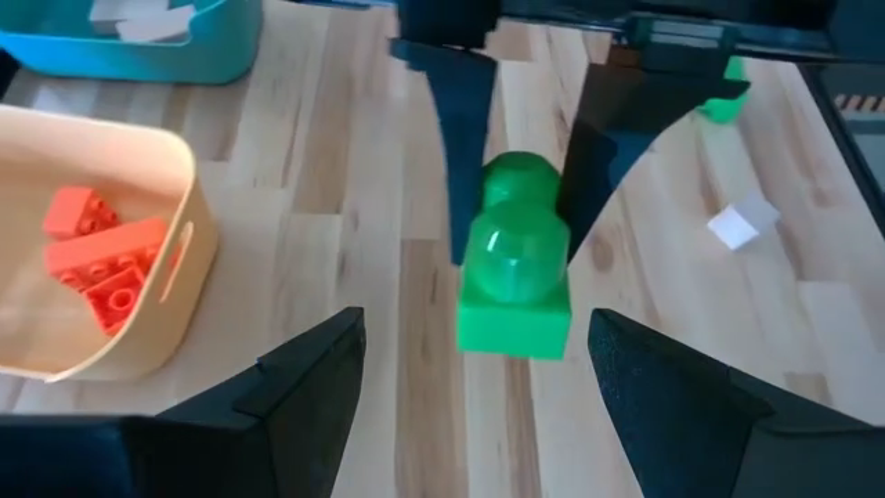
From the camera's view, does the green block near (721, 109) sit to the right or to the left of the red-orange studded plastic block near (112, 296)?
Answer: right
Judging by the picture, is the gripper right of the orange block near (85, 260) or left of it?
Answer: right
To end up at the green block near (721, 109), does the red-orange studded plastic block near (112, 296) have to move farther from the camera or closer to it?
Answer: farther
